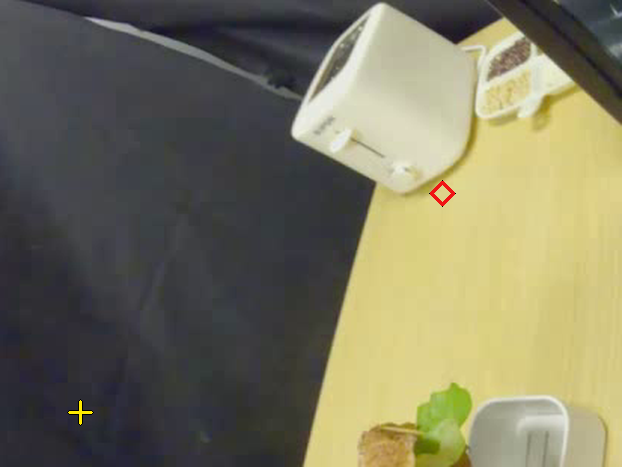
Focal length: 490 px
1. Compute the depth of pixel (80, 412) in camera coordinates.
approximately 68.7cm
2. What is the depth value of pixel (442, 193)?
approximately 55.5cm
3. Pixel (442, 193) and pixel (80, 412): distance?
approximately 65.2cm
